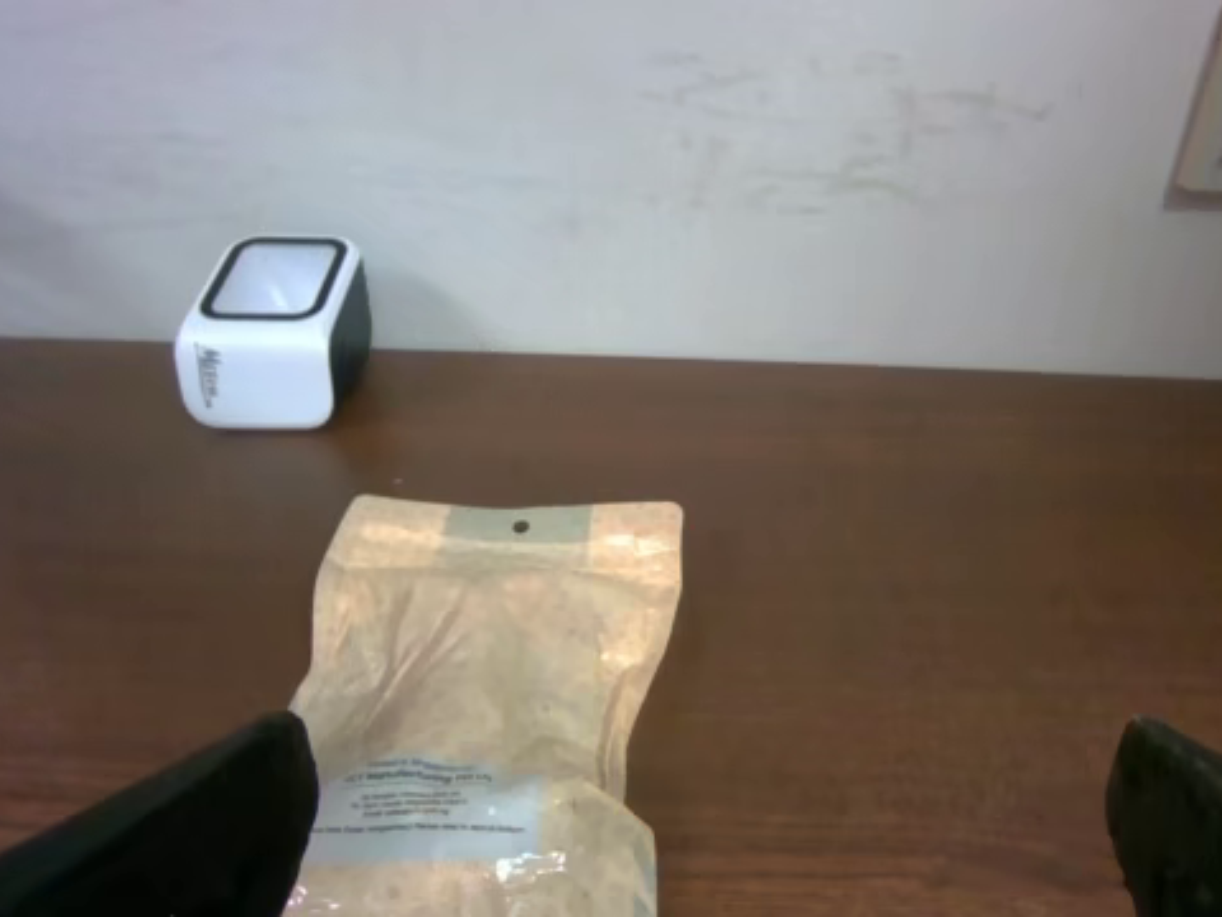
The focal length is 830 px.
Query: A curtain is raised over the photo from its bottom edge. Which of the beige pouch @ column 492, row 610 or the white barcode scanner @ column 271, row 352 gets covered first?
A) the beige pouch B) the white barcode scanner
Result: A
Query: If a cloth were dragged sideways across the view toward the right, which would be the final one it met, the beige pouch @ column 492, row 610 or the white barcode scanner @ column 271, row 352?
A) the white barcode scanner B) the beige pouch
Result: B
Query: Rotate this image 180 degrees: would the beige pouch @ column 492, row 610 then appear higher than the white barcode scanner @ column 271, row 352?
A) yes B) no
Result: A
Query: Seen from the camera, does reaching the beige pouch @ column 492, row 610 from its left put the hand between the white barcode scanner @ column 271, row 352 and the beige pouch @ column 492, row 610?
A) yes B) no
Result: A
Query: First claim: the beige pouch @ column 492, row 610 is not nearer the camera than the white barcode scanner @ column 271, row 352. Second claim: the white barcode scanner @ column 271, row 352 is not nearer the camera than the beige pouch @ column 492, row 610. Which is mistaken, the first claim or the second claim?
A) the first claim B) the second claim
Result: A
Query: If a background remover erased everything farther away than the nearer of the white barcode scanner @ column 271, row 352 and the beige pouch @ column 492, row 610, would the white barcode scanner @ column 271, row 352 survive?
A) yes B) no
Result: B
